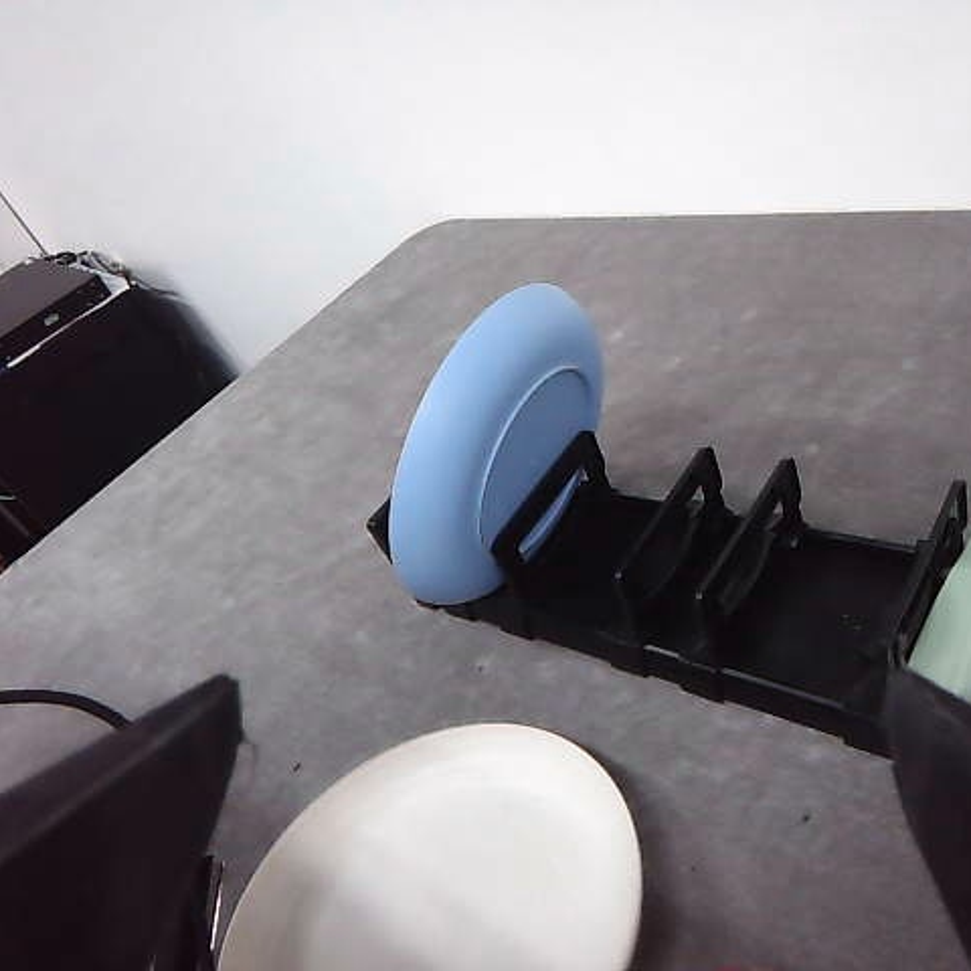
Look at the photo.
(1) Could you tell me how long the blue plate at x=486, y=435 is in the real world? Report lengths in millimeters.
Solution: Somewhere around 185 mm.
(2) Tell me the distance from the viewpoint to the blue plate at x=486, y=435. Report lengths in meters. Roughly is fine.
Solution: The depth is 0.47 m.
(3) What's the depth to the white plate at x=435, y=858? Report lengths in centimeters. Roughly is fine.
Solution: The white plate at x=435, y=858 sits about 47 cm away.
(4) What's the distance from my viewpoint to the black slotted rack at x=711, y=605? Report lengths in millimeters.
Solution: 450 mm.
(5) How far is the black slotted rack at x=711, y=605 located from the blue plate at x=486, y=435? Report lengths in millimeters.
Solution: roughly 142 mm
